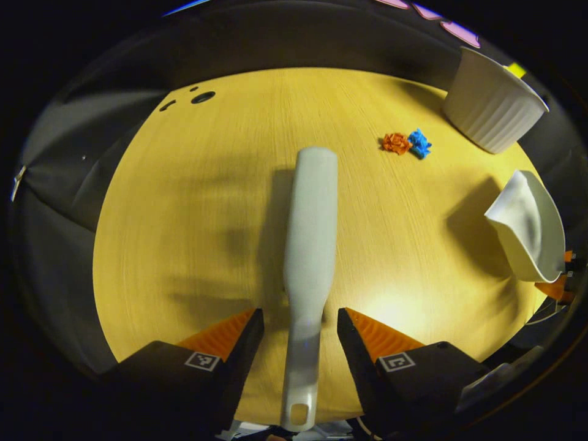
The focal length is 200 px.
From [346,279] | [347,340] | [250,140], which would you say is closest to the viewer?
[347,340]

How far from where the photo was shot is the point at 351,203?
0.188 m

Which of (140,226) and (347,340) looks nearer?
(347,340)

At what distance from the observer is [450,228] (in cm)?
17.3

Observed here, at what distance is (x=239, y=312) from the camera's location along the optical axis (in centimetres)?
15.0

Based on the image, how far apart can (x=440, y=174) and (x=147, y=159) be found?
16.83 inches

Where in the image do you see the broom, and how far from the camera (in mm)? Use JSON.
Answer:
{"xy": [310, 233], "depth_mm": 120}

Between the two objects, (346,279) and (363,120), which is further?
(363,120)

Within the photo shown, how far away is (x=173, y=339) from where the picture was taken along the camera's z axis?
0.136 metres

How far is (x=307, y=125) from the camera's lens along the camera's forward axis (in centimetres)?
23.5

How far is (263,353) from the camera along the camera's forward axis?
0.441 feet

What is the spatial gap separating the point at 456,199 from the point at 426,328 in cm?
18.0

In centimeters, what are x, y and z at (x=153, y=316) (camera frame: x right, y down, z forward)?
(-15.1, 11.5, 14.5)

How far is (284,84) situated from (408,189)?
1.016 ft

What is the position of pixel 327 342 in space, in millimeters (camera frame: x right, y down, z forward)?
(29, 120, 137)

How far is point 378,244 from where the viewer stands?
171mm

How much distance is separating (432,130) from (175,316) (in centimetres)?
46.2

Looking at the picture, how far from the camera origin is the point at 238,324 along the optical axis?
105 mm
